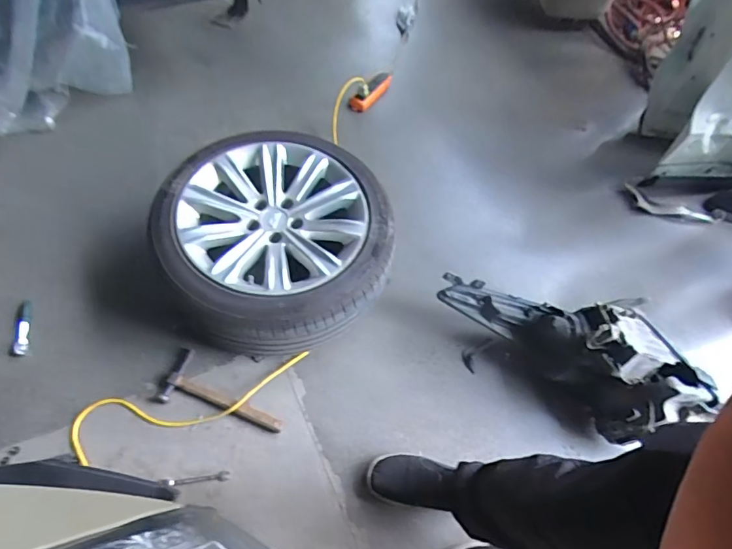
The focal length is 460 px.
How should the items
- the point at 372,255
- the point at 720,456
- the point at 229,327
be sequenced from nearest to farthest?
the point at 720,456
the point at 229,327
the point at 372,255

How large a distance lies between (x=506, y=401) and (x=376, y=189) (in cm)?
64.8

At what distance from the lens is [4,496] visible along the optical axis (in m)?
0.332

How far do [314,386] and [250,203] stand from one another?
502mm

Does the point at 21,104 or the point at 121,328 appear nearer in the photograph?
the point at 121,328

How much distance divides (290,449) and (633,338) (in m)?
0.846

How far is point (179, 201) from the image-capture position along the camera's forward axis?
3.745 ft

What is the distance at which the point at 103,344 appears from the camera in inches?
45.88

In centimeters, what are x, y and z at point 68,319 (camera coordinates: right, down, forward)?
(-79.5, 12.0, 118.9)

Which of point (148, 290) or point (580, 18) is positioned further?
point (580, 18)

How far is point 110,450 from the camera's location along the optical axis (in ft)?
3.387

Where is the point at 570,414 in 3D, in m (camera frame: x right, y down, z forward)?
(0.519, 0.358, 1.214)

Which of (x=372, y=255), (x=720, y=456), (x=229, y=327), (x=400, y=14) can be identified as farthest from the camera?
(x=400, y=14)

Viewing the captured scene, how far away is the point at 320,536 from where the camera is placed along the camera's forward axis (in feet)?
3.312

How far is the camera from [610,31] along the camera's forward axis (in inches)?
84.12

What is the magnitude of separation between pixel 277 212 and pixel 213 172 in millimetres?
205

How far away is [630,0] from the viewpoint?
2334mm

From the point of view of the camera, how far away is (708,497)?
1.162ft

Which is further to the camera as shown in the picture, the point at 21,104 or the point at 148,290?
the point at 21,104

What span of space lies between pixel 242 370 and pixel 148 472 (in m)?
0.307

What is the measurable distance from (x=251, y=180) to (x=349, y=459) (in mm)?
753

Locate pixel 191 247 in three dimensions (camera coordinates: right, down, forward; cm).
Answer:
(-41.5, -6.4, 107.6)

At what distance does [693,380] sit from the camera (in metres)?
1.058
